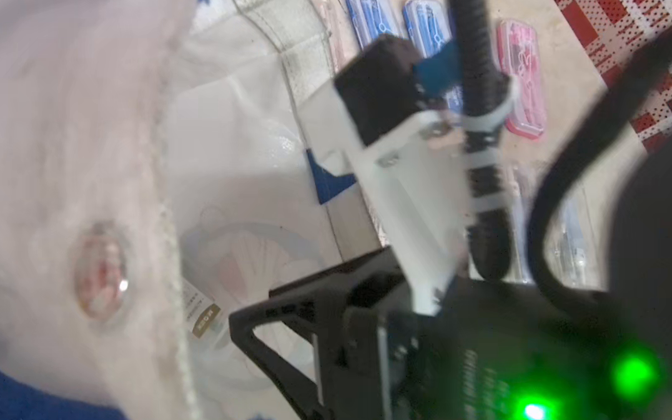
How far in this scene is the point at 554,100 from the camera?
61.6cm

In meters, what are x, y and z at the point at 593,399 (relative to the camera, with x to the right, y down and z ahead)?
(0.072, 0.052, 0.134)

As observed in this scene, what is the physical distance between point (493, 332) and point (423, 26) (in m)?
0.465

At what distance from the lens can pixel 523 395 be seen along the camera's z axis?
5.46 inches

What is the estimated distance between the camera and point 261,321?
0.634 feet

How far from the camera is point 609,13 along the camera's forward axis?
2.371ft

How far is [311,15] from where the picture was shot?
23.0cm

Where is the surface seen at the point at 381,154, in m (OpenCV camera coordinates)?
(0.014, -0.018, 0.150)

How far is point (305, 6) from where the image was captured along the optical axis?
226 mm

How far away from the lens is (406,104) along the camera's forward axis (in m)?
0.144

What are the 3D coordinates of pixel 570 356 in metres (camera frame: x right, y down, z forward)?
(0.068, 0.041, 0.139)

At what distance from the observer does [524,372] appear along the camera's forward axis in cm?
14.0

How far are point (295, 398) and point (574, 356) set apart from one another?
0.346 ft

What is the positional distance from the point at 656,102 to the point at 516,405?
719mm

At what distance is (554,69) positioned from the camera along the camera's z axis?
2.112 feet
